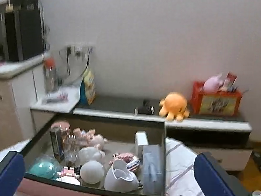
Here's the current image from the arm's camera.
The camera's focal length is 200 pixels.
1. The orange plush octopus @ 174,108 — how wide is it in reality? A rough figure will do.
Roughly 7 in.
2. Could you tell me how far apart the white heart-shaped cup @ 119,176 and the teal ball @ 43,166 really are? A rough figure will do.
Roughly 6 in.
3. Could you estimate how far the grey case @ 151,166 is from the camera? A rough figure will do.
Roughly 13 in.
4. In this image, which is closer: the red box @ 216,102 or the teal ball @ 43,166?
The teal ball.
